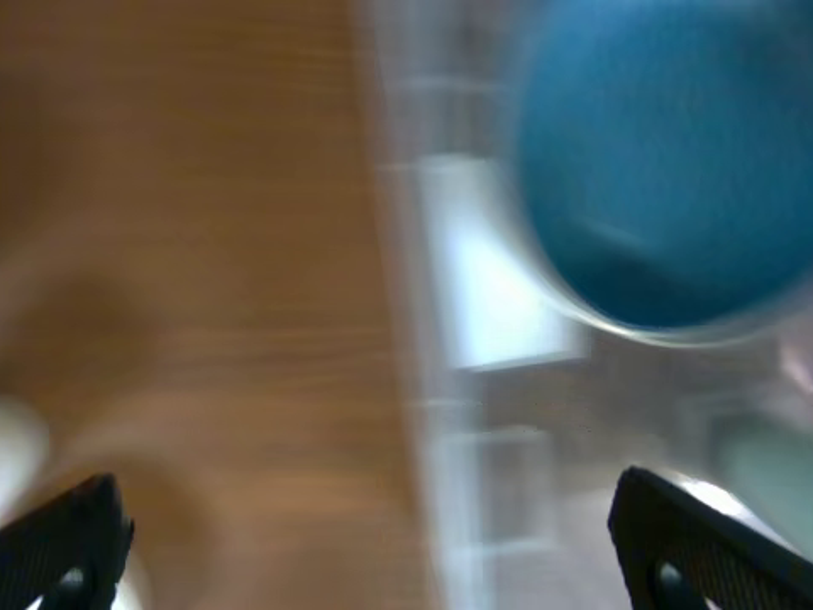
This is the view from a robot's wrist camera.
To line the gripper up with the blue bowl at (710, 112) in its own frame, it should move 181 millimeters right and 37 millimeters up.
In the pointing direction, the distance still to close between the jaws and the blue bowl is 240 millimeters.
